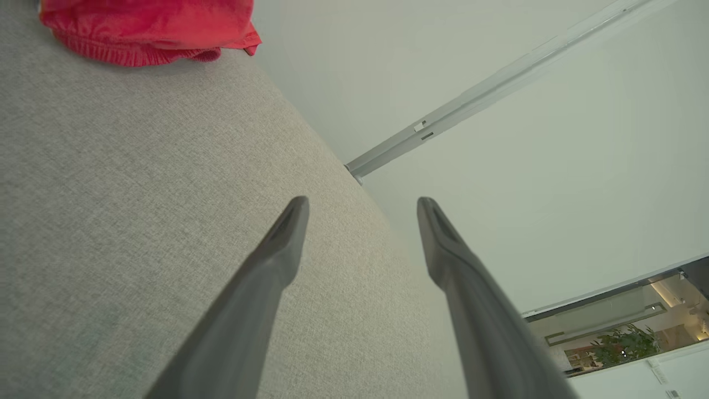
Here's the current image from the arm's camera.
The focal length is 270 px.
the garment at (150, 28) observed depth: 0.180 m
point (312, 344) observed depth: 0.228 m
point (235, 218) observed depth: 0.222 m
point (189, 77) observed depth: 0.253 m
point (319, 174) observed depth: 0.373 m
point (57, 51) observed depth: 0.163 m
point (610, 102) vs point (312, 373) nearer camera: point (312, 373)
